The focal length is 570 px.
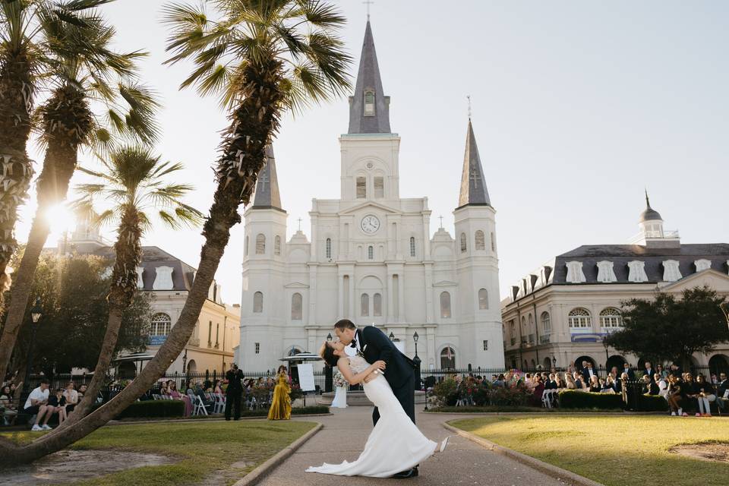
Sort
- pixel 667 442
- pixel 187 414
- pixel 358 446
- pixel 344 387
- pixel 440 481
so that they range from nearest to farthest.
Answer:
pixel 440 481
pixel 667 442
pixel 358 446
pixel 187 414
pixel 344 387

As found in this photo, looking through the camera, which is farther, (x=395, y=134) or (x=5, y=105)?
(x=395, y=134)

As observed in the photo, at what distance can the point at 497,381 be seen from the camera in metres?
21.0

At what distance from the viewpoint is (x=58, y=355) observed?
105 feet

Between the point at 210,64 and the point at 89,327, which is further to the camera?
the point at 89,327

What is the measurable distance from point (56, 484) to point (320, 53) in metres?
8.66

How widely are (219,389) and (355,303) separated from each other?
26809 mm

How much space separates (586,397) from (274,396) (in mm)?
9807

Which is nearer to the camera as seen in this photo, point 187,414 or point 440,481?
point 440,481

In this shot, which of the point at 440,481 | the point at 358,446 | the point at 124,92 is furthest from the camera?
the point at 124,92

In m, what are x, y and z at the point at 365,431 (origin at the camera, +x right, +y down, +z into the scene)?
(0.03, 4.39, 13.20)

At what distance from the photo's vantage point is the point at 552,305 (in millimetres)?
48562

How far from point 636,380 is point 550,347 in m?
28.5

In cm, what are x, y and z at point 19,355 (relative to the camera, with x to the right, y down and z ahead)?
(-1792, 585, 2948)

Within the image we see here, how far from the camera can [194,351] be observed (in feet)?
161

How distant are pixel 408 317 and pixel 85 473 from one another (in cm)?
4158

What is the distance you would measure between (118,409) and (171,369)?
42688 millimetres

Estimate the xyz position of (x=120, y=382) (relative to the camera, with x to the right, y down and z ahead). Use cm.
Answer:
(-1087, 620, 2528)

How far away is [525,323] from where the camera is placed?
5650cm

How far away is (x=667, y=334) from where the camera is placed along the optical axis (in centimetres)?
3609

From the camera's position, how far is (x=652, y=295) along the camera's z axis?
159 ft

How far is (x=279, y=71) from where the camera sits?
10641mm

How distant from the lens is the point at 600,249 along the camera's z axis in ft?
174
